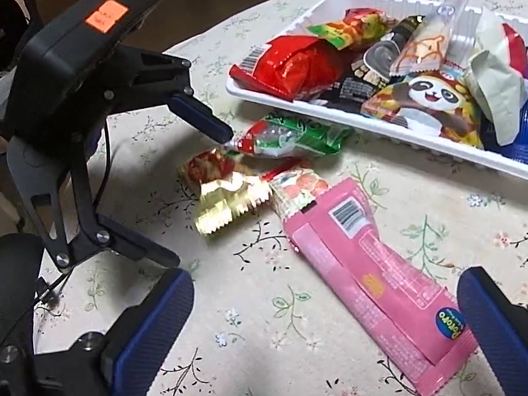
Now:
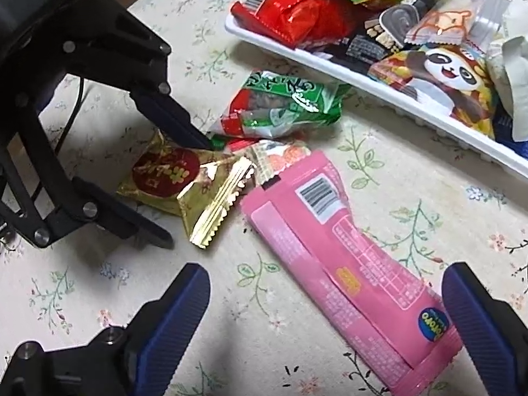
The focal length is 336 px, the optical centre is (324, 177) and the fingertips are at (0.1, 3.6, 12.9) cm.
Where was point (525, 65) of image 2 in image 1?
[495, 75]
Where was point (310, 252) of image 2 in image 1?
[341, 263]
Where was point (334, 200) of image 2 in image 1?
[360, 217]
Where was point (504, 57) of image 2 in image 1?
[475, 72]
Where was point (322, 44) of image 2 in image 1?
[317, 91]
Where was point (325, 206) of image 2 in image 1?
[353, 223]
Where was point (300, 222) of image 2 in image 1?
[333, 238]
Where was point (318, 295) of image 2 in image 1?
[349, 300]
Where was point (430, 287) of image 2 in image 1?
[446, 290]
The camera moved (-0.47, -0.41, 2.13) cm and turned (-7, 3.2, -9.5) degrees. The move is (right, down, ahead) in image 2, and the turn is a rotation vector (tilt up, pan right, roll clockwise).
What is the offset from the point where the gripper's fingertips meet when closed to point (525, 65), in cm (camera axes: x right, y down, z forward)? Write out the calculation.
Match in image 1: (495, 75)
Lens distortion: too large to triangulate
Estimated depth ≈ 13.7 cm
Right of the camera ≈ 9.9 cm
Down from the camera ≈ -5.5 cm
Offset = (right, down, depth) - fingertips = (9.9, -5.5, 13.7) - (0.1, 3.6, 12.9) = (9.8, -9.1, 0.8) cm
Between the fingers? no
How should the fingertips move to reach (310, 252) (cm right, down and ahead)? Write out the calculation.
Match in image 1: (341, 263)
Lens distortion: too large to triangulate
Estimated depth ≈ 14.0 cm
Right of the camera = (x - centre x) * depth / focal length = (310 - 324) * 14.0 / 336 = -0.6 cm
Down from the camera = (y - centre y) * depth / focal length = (252 - 177) * 14.0 / 336 = 3.1 cm
Offset = (right, down, depth) - fingertips = (-0.6, 3.1, 14.0) - (0.1, 3.6, 12.9) = (-0.7, -0.5, 1.1) cm
Between the fingers? maybe
